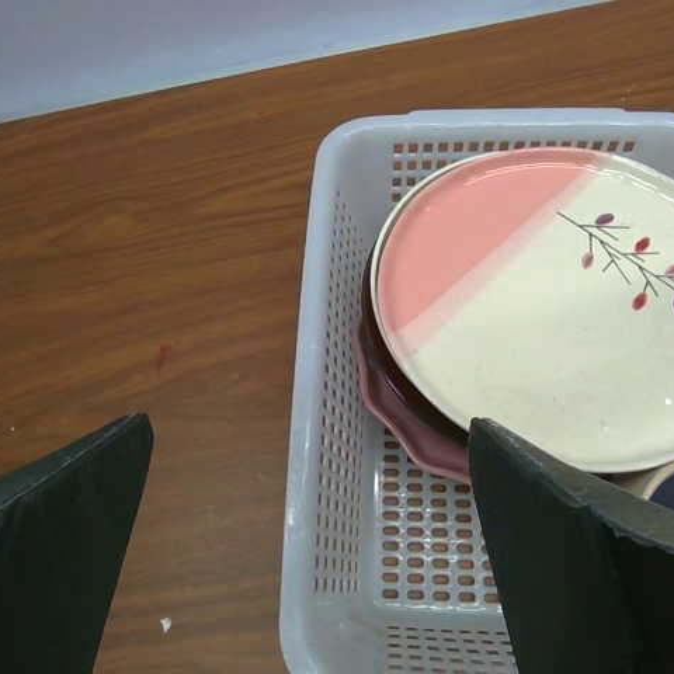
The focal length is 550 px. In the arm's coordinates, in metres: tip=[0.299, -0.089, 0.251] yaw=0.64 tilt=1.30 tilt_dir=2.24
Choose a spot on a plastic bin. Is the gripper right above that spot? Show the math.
Plastic bin: pixel (386, 569)
Spot straight below the gripper: (350, 527)
Offset right in the image ≈ 0.021 m
Offset up in the image ≈ -0.020 m
Image right, in the arm's axes = (cos(yaw), sin(yaw)) = (cos(0.64), sin(0.64)) = (0.802, 0.597)
Image up, in the arm's axes = (-sin(yaw), cos(yaw)) = (-0.597, 0.802)
Move = offset right × image right + offset up × image up = 0.021 × (0.802, 0.597) + (-0.020) × (-0.597, 0.802) = (0.029, -0.004) m
Goal = tip + move = (0.299, -0.089) + (0.029, -0.004) = (0.328, -0.093) m
Length of the move = √(0.029² + (-0.004)²) = 0.029 m
Lined up (within 0.02 m)? 0.029 ≥ 0.02, so no
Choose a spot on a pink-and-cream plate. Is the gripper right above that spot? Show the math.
Pink-and-cream plate: pixel (563, 295)
Spot straight below the gripper: (350, 527)
Offset right in the image ≈ 0.125 m
Offset up in the image ≈ 0.114 m
Image right, in the arm's axes = (cos(yaw), sin(yaw)) = (cos(0.64), sin(0.64)) = (0.802, 0.597)
Image up, in the arm's axes = (-sin(yaw), cos(yaw)) = (-0.597, 0.802)
Move = offset right × image right + offset up × image up = 0.125 × (0.802, 0.597) + 0.114 × (-0.597, 0.802) = (0.032, 0.166) m
Goal = tip + move = (0.299, -0.089) + (0.032, 0.166) = (0.331, 0.077) m
Length of the move = √(0.032² + 0.166²) = 0.169 m
Lined up (within 0.02 m)? 0.169 ≥ 0.02, so no
